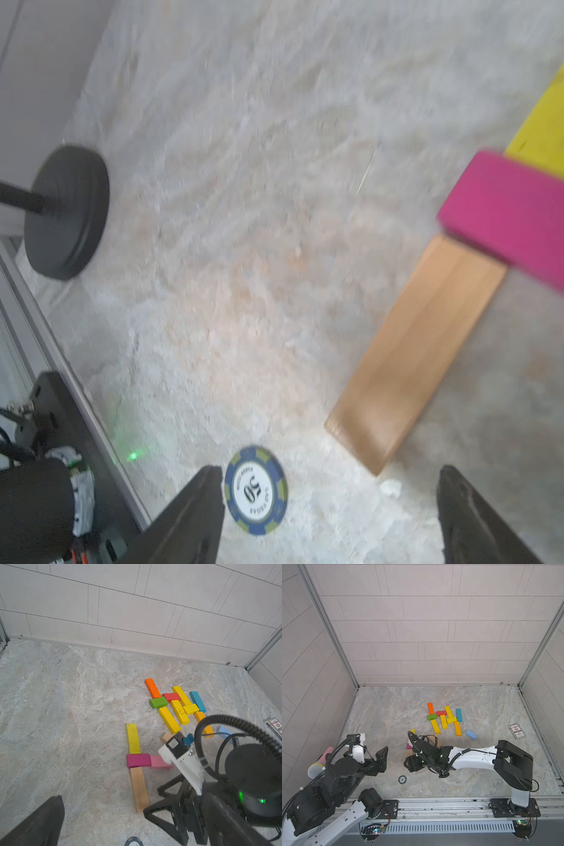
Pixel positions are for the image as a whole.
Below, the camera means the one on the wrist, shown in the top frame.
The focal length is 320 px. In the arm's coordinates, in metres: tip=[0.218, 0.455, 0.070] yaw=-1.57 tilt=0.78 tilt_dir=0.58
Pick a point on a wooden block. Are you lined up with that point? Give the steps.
Wooden block: at (416, 351)
Spot straight below the gripper: (374, 446)
Offset right in the picture: about 0.018 m
Offset up in the picture: about 0.036 m
Picture right, in the arm's axes = (cos(yaw), sin(yaw)) = (cos(-1.57), sin(-1.57)) = (0.001, -1.000)
Picture up, in the arm's axes = (-sin(yaw), cos(yaw)) = (1.000, 0.001)
Move = offset right * picture right + offset up * picture up = 0.018 * (0.001, -1.000) + 0.036 * (1.000, 0.001) = (0.036, -0.018) m
Target = tip + move = (0.218, 0.455) + (0.036, -0.018) = (0.254, 0.437) m
Length of the move = sqrt(0.036^2 + (-0.018)^2) = 0.040 m
Lined up (within 0.02 m)? 0.040 >= 0.02, so no
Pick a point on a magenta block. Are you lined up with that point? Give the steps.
Magenta block: at (548, 227)
Spot straight below the gripper: (374, 446)
Offset right in the picture: about 0.065 m
Offset up in the picture: about 0.075 m
Picture right, in the arm's axes = (cos(yaw), sin(yaw)) = (cos(-1.57), sin(-1.57)) = (0.001, -1.000)
Picture up, in the arm's axes = (-sin(yaw), cos(yaw)) = (1.000, 0.001)
Move = offset right * picture right + offset up * picture up = 0.065 * (0.001, -1.000) + 0.075 * (1.000, 0.001) = (0.075, -0.065) m
Target = tip + move = (0.218, 0.455) + (0.075, -0.065) = (0.293, 0.390) m
Length of the move = sqrt(0.075^2 + (-0.065)^2) = 0.099 m
Lined up (within 0.02 m)? 0.099 >= 0.02, so no
